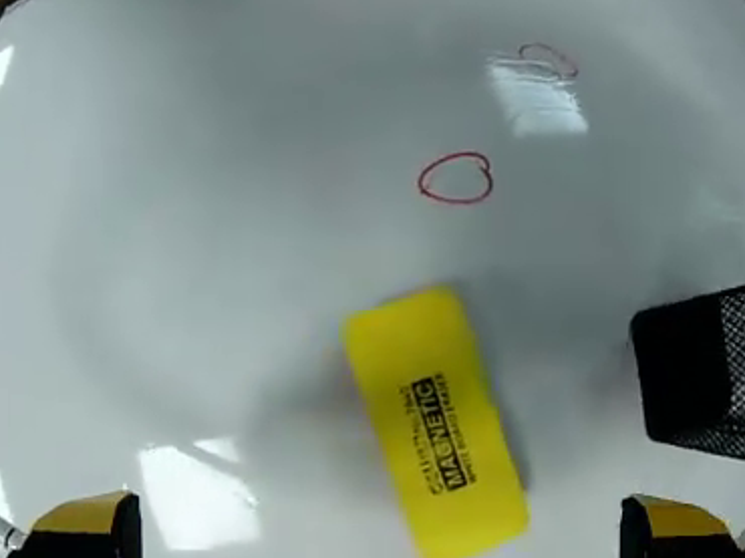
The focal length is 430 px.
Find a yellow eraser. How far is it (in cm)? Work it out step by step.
Position in the image: (413, 349)
Edges: (382, 447), (494, 406)
Size in pixels = √((494 − 382)² + (447 − 406)²) = 119 px
Physical size ≈ 4.5 cm
Distance from the camera = focal length × physical size / size in pixels = 430 × 4.5 / 119 = 16.3 cm
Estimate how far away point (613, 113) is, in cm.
21.4
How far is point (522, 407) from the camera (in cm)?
18.7
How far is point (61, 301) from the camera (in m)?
0.177
